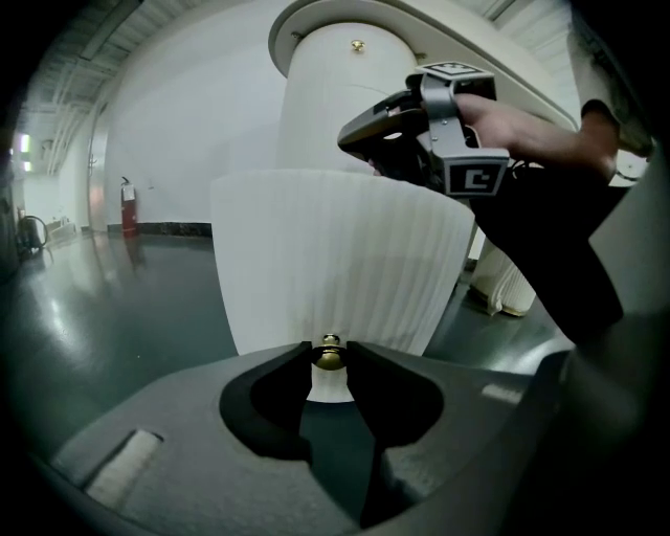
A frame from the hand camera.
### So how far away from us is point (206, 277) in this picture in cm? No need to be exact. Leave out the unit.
44

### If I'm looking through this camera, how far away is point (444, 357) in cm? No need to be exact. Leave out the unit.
25

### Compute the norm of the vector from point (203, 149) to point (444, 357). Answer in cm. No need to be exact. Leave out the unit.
139

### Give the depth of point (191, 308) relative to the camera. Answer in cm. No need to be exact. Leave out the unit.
30

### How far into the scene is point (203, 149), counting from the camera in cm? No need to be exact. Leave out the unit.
65

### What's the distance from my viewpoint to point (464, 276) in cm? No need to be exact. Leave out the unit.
74

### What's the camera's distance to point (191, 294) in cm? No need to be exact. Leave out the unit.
35

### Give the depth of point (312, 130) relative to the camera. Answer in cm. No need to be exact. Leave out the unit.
25

